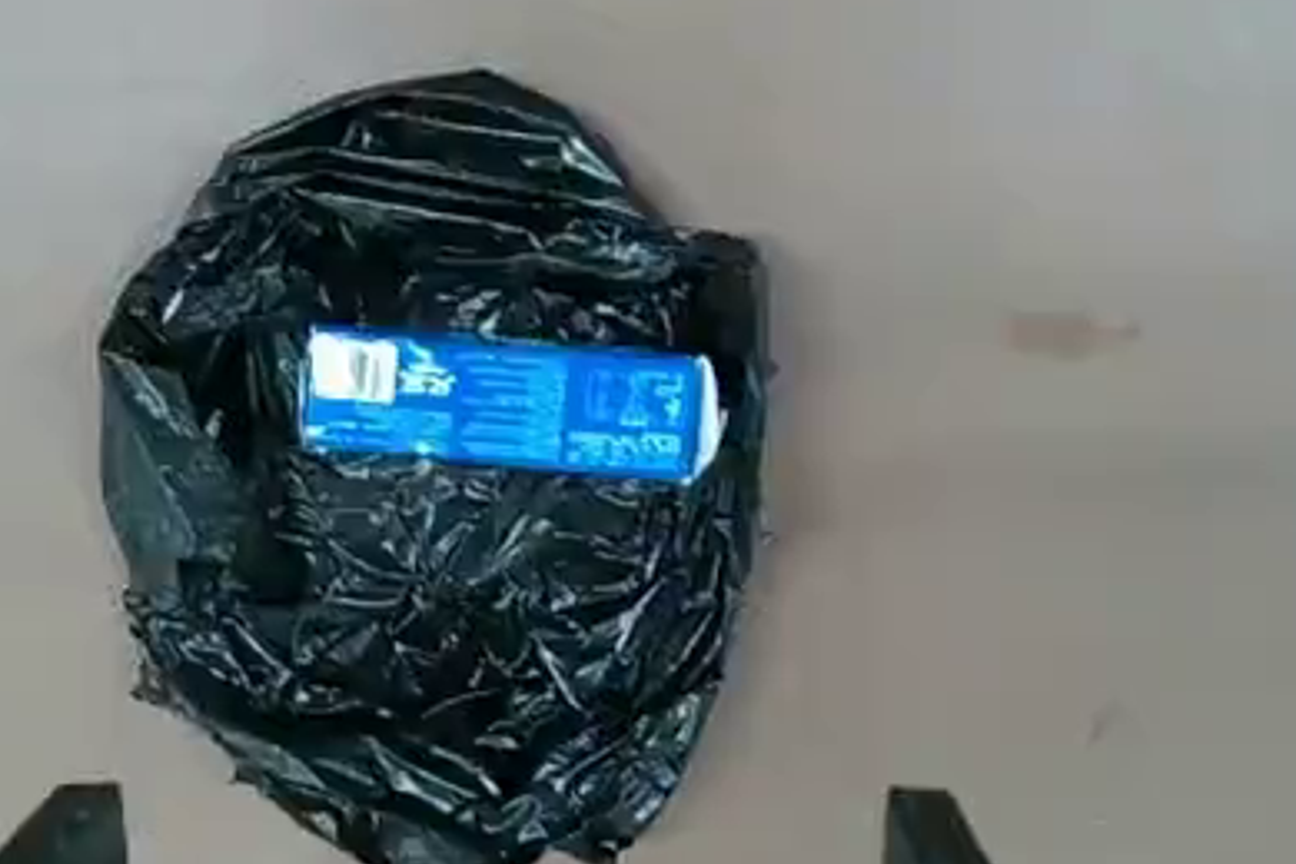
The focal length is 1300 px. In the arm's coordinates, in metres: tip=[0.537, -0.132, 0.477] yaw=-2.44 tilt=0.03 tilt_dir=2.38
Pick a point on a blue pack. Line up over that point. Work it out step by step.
Blue pack: at (446, 397)
Going straight down, the gripper lands at: (575, 360)
Error right in the image ≈ -0.056 m
Error up in the image ≈ -0.015 m
Image right, in the arm's axes = (cos(yaw), sin(yaw)) = (cos(-2.44), sin(-2.44)) = (-0.764, -0.645)
Image up, in the arm's axes = (-sin(yaw), cos(yaw)) = (0.645, -0.764)
Move = error right × image right + error up × image up = -0.056 × (-0.764, -0.645) + (-0.015) × (0.645, -0.764) = (0.033, 0.048) m
Goal = tip + move = (0.537, -0.132) + (0.033, 0.048) = (0.570, -0.084) m
Distance to move = √(0.033² + 0.048²) = 0.058 m
Lined up already (within 0.02 m)? 0.058 ≥ 0.02, so no
